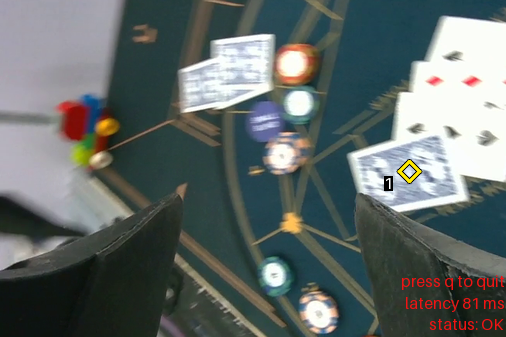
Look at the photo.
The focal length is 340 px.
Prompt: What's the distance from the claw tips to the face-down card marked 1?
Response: 19.7 cm

